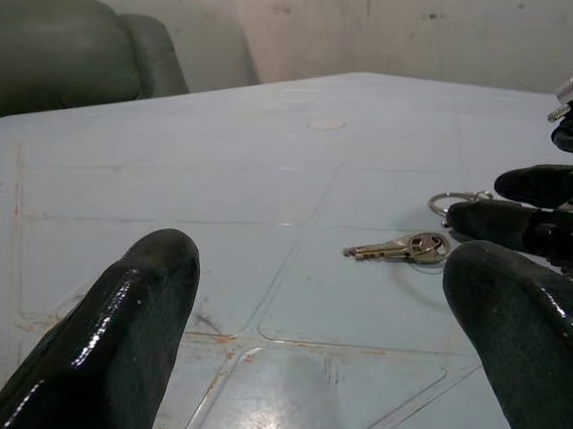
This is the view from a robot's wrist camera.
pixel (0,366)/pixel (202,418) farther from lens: pixel (0,366)
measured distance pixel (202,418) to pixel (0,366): 102 millimetres
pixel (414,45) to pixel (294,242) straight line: 953 millimetres
